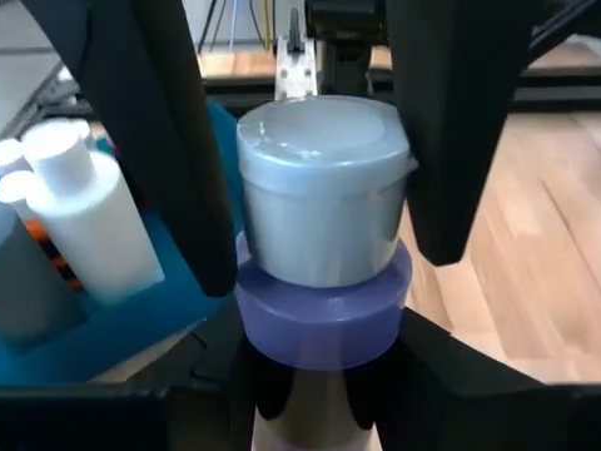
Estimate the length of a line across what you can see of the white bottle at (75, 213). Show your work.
Real span ≈ 4.6 cm
Edge pixels: (46, 229), (127, 187)
Span in pixels = √((127 - 46)² + (229 - 187)²) = 91 px
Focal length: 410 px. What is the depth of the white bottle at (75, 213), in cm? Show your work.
Depth = focal length · real span / span in pixels = 410 · 4.6 / 91 = 20.7 cm
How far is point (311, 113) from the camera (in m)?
0.064
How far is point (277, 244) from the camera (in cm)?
6.0
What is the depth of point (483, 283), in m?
0.317
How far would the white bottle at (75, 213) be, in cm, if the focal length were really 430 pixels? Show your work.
Depth = focal length · real span / span in pixels = 430 · 4.6 / 91 = 21.7 cm
